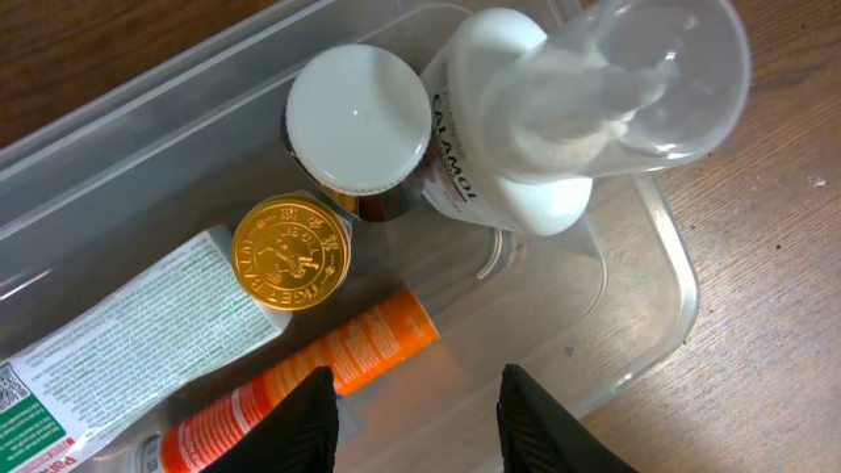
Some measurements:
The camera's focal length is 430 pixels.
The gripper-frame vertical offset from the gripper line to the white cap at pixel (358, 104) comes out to 6 cm up.
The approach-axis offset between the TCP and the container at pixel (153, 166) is 11 cm.
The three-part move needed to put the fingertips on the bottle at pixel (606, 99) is 3 cm right, 6 cm up and 0 cm forward.
